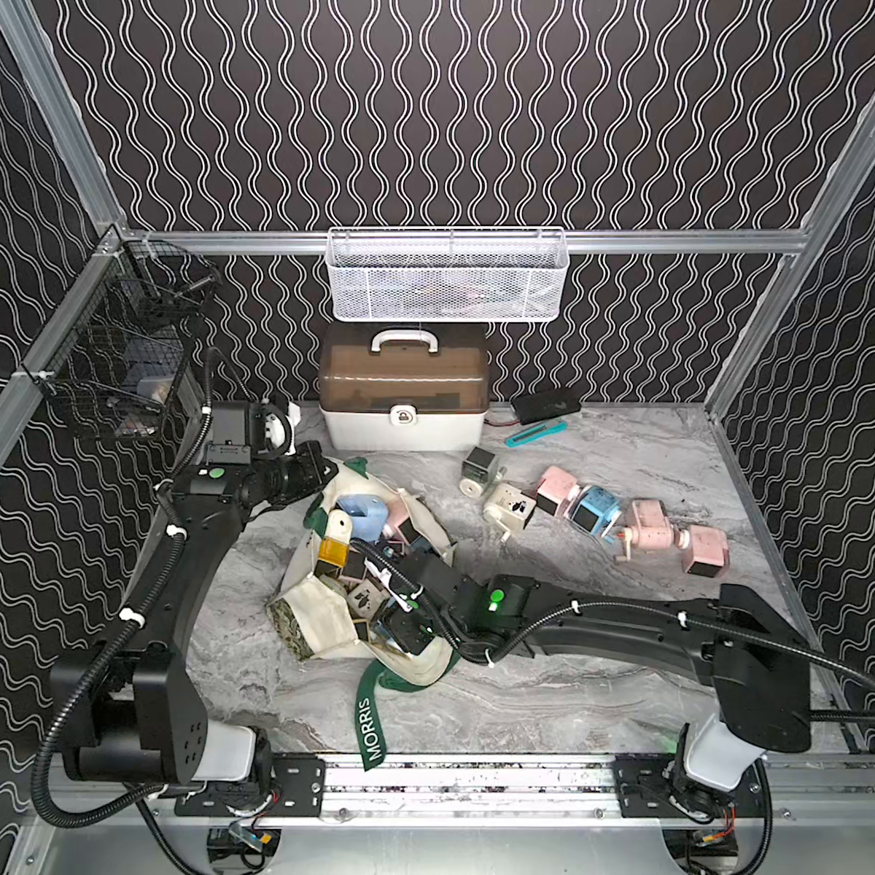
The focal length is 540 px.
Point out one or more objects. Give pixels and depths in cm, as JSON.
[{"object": "green pencil sharpener", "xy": [479, 467], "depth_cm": 101.5}, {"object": "cream white pencil sharpener", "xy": [507, 507], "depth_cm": 100.3}, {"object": "black wire basket", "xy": [113, 366], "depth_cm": 95.3}, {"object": "teal utility knife", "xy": [529, 434], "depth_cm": 117.0}, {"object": "white wire mesh basket", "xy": [485, 273], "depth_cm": 103.5}, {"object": "black battery pack", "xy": [538, 407], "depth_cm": 120.1}]
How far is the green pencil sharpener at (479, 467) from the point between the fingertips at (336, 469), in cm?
29.8
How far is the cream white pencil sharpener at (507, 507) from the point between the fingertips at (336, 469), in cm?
34.0
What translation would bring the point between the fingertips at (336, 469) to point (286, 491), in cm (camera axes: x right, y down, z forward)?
-4.6, 2.8, -11.6
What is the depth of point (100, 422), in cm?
91.0
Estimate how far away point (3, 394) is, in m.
0.694
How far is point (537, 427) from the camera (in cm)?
117.7
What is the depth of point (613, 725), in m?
0.819
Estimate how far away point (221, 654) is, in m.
0.884
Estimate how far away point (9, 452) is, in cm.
66.8
